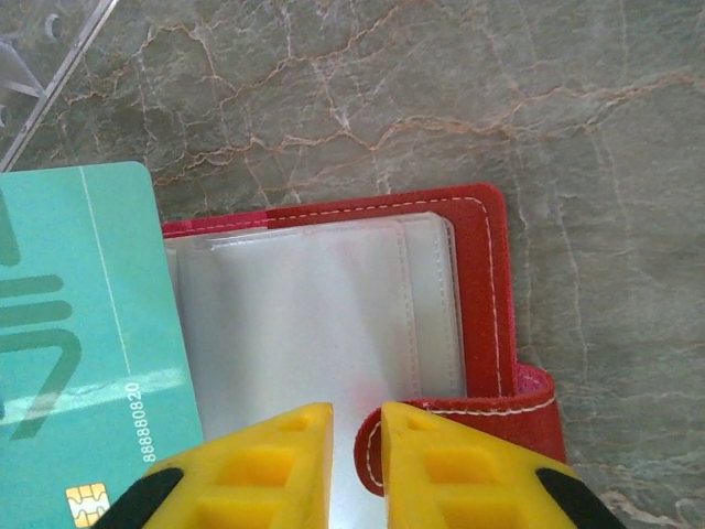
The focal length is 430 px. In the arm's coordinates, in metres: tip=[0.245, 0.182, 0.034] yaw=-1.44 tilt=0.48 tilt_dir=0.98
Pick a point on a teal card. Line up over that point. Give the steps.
Teal card: at (96, 390)
Where the gripper would land: (358, 422)
Gap right in the picture ≈ -0.049 m
Gap up in the picture ≈ 0.009 m
Picture right, in the arm's axes = (cos(yaw), sin(yaw)) = (cos(-1.44), sin(-1.44)) = (0.130, -0.991)
Picture up, in the arm's axes = (-sin(yaw), cos(yaw)) = (0.991, 0.130)
Move = gap right × picture right + gap up × picture up = -0.049 × (0.130, -0.991) + 0.009 × (0.991, 0.130) = (0.003, 0.050) m
New position = tip + move = (0.245, 0.182) + (0.003, 0.050) = (0.248, 0.232) m
Distance to move = √(0.003² + 0.050²) = 0.050 m
Already lined up (within 0.02 m)? 0.050 ≥ 0.02, so no
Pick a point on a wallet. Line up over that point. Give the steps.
Wallet: at (358, 303)
Where the gripper would land: (358, 422)
Gap right in the picture ≈ -0.004 m
Gap up in the picture ≈ 0.025 m
Picture right, in the arm's axes = (cos(yaw), sin(yaw)) = (cos(-1.44), sin(-1.44)) = (0.130, -0.991)
Picture up, in the arm's axes = (-sin(yaw), cos(yaw)) = (0.991, 0.130)
Move = gap right × picture right + gap up × picture up = -0.004 × (0.130, -0.991) + 0.025 × (0.991, 0.130) = (0.024, 0.007) m
New position = tip + move = (0.245, 0.182) + (0.024, 0.007) = (0.269, 0.189) m
Distance to move = √(0.024² + 0.007²) = 0.025 m
Already lined up (within 0.02 m)? 0.025 ≥ 0.02, so no
